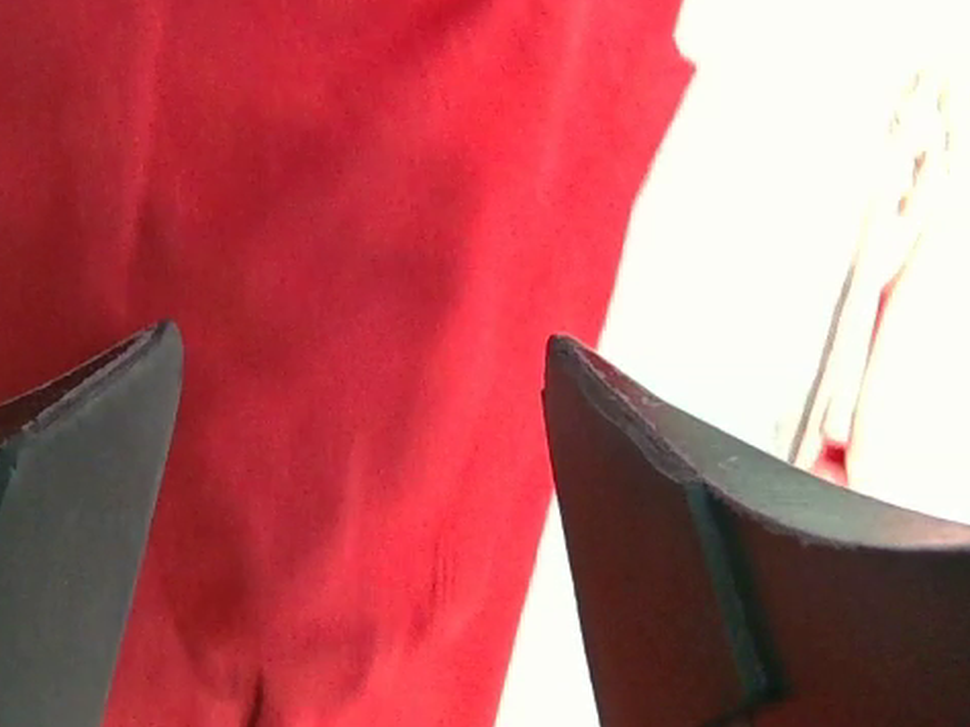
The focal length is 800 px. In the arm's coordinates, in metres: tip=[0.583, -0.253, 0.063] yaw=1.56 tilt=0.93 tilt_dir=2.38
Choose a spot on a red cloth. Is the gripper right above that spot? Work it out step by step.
Red cloth: at (282, 56)
Where the gripper would land: (265, 307)
Offset right in the image ≈ 0.004 m
Offset up in the image ≈ 0.053 m
Image right, in the arm's axes = (cos(yaw), sin(yaw)) = (cos(1.56), sin(1.56)) = (0.011, 1.000)
Image up, in the arm's axes = (-sin(yaw), cos(yaw)) = (-1.000, 0.011)
Move = offset right × image right + offset up × image up = 0.004 × (0.011, 1.000) + 0.053 × (-1.000, 0.011) = (-0.053, 0.005) m
New position = tip + move = (0.583, -0.253) + (-0.053, 0.005) = (0.530, -0.248) m
Length of the move = √((-0.053)² + 0.005²) = 0.053 m
Lined up (within 0.02 m)? 0.053 ≥ 0.02, so no
